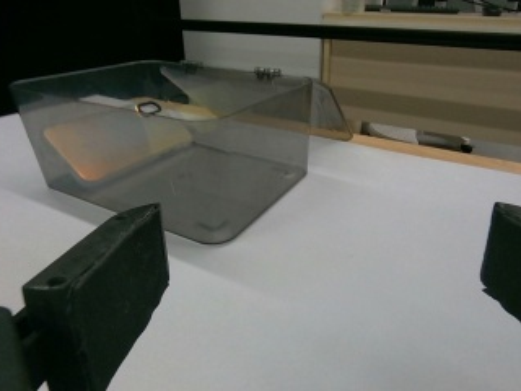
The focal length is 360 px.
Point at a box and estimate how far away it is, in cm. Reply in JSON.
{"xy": [170, 153], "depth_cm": 23.9}
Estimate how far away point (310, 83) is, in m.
0.33
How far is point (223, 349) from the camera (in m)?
0.19
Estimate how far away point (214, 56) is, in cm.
169.1
